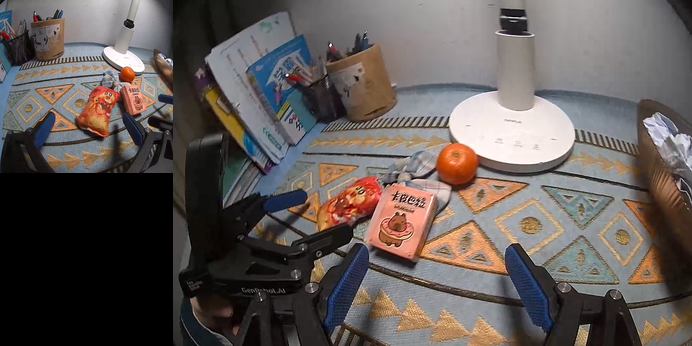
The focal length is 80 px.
- How far away from the viewer does the snack pouch at column 98, row 109 sit? In centimetres, please. Reply in plain English.
- The range from the camera to the snack pouch at column 98, row 109 is 10.9 cm.
- How far away from the viewer does point column 78, row 28 sit? In centimetres, please. Reply in plain English.
- The range from the camera to point column 78, row 28 is 23.7 cm.
- How far away from the viewer does point column 57, row 39 sit? In centimetres, please. Reply in plain English.
- The range from the camera to point column 57, row 39 is 18.1 cm.
- How far away from the viewer does point column 52, row 90 sit? In centimetres, please. Reply in plain English.
- The range from the camera to point column 52, row 90 is 15.1 cm.
- How far away from the viewer does point column 81, row 108 sit? In centimetres, please. Reply in plain English.
- The range from the camera to point column 81, row 108 is 13.5 cm.
- How far away from the viewer does point column 93, row 47 sit? In centimetres, please. Reply in plain English.
- The range from the camera to point column 93, row 47 is 28.9 cm.
